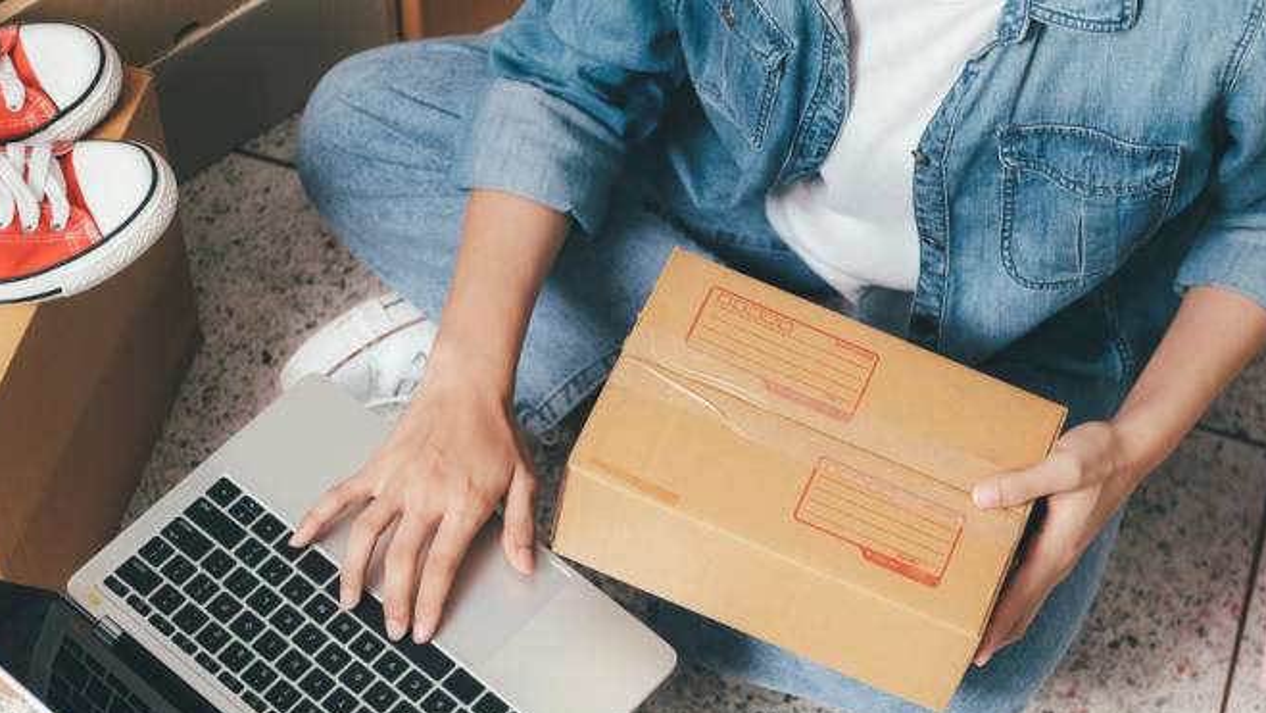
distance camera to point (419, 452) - 118 cm
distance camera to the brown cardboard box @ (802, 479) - 107 cm
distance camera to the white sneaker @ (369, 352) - 143 cm
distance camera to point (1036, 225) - 123 cm
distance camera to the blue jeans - 138 cm
